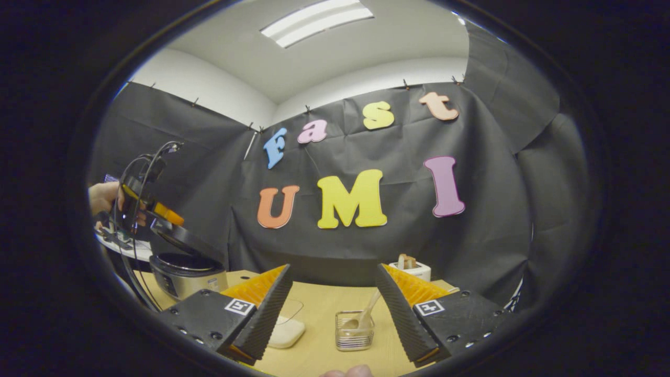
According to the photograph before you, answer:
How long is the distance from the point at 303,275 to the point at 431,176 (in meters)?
0.84

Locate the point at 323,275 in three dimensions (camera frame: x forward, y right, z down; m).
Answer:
(0.795, -0.050, 0.410)

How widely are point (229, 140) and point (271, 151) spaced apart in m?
0.47

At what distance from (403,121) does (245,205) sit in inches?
49.47

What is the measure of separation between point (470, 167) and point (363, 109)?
757 mm

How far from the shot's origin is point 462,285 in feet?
1.69

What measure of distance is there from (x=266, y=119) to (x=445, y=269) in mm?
2564

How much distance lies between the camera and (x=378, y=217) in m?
0.75

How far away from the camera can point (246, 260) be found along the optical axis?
1.08 metres

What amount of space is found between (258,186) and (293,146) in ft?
1.42

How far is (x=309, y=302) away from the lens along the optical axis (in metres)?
0.56

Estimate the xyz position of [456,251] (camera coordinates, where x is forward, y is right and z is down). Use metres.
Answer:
(0.570, 0.527, 0.230)

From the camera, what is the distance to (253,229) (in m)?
1.09

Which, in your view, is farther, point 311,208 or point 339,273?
point 311,208

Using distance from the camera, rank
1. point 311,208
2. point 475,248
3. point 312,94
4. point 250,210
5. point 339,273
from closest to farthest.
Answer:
point 475,248 → point 339,273 → point 311,208 → point 250,210 → point 312,94

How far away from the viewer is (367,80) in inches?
55.67

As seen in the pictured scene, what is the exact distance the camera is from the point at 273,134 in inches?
52.71

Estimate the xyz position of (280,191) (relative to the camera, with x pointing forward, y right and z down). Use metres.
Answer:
(1.084, -0.345, -0.091)

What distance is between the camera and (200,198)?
98.6cm

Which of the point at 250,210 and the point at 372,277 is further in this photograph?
the point at 250,210

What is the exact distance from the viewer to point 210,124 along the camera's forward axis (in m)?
1.04

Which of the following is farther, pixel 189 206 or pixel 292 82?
pixel 292 82

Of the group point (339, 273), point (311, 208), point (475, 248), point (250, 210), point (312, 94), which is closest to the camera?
point (475, 248)
